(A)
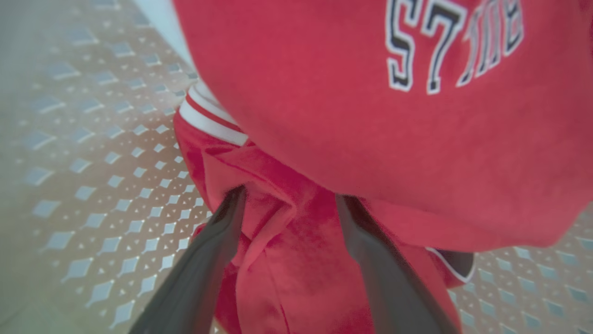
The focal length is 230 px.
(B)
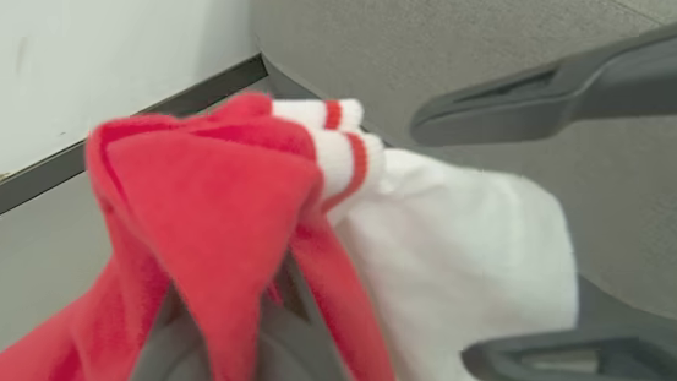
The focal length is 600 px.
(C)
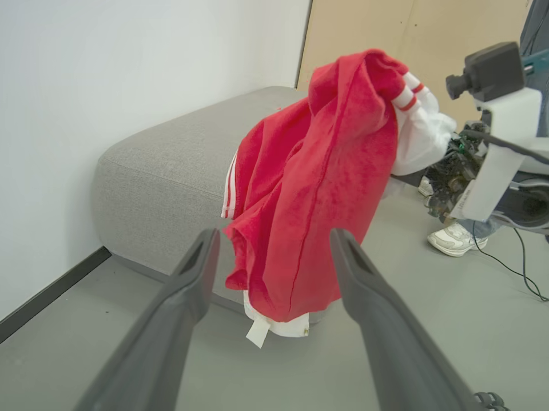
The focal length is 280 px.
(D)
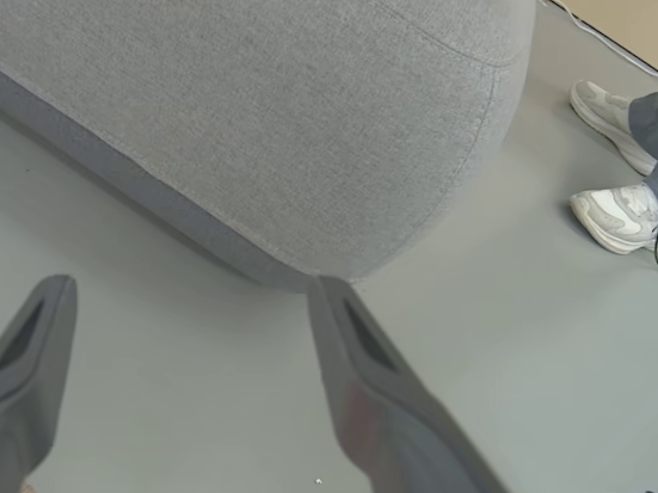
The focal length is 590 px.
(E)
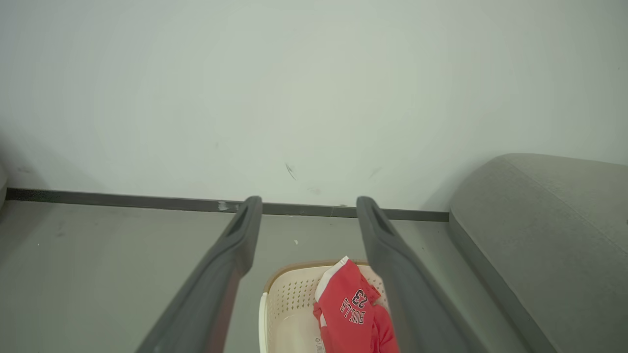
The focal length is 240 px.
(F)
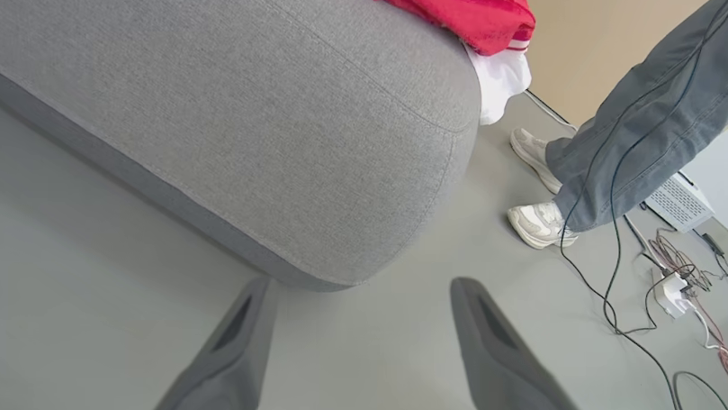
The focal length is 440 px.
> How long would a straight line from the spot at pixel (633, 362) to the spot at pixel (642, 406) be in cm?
Best guess: 11.2 cm.
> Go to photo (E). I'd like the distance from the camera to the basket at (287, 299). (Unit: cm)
Maybe 48.9 cm.
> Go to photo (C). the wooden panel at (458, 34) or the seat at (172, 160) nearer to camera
That's the seat.
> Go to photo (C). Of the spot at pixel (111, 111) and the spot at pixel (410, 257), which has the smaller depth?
the spot at pixel (111, 111)
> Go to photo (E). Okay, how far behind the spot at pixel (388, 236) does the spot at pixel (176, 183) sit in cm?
It's 60.2 cm deeper.
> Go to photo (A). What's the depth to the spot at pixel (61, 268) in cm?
It's about 9.2 cm away.
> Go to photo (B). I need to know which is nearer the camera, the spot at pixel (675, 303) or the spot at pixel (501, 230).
Should be the spot at pixel (501, 230).
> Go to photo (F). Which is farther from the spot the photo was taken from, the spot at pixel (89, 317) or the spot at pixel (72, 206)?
Farther: the spot at pixel (72, 206)
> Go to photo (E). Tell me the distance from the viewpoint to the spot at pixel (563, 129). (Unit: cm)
Around 66.6 cm.
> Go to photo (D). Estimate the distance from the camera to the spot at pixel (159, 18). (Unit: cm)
Depth: 39.8 cm.
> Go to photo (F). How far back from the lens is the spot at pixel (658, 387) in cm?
94.8 cm or so.
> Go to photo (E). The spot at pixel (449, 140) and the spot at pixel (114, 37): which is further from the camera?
My answer is the spot at pixel (449, 140).
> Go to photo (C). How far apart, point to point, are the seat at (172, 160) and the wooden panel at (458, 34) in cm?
Just about 167.3 cm.
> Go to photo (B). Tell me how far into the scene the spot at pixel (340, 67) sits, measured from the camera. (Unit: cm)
That's 62.9 cm.
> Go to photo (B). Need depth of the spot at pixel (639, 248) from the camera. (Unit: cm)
Close to 50.9 cm.
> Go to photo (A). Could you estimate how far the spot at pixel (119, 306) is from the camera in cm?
Roughly 10.6 cm from the viewpoint.
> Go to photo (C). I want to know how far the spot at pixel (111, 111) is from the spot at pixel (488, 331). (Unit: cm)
Just about 106.9 cm.
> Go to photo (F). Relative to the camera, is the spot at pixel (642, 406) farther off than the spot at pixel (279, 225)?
Yes
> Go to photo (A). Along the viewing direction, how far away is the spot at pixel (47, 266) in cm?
About 8.7 cm from the camera.
